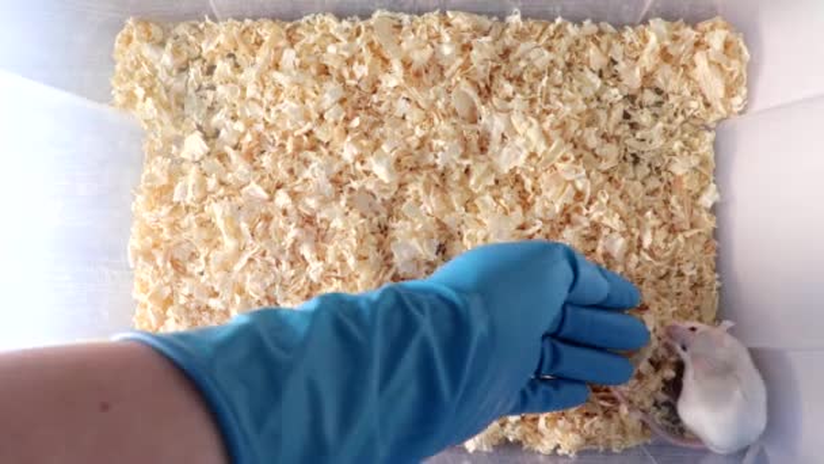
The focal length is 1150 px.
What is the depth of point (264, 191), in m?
0.79
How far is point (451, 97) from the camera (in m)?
0.78
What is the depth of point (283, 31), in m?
0.80
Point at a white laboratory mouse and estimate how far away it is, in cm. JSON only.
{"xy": [714, 390], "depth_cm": 72.4}
